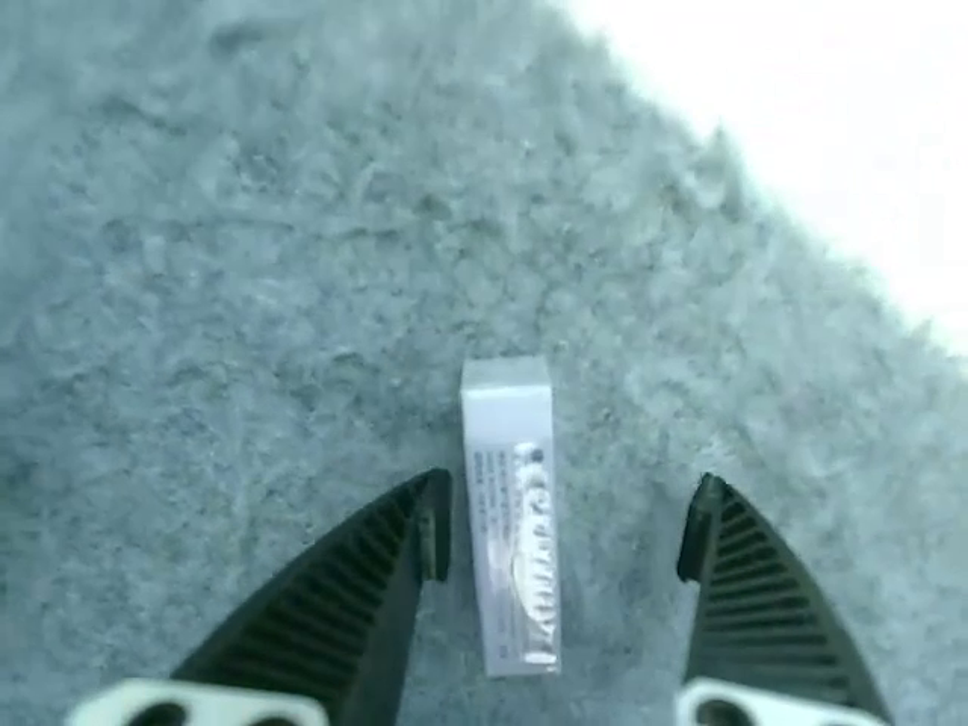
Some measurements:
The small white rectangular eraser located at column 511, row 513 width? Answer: approx. 15 mm
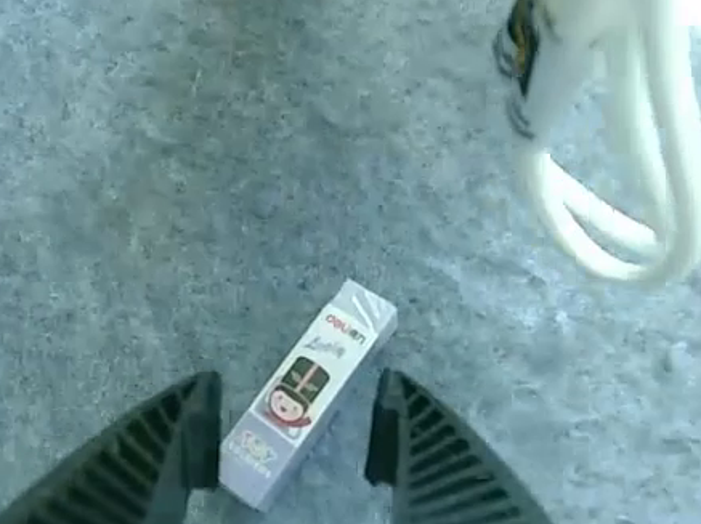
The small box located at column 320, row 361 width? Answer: approx. 17 mm
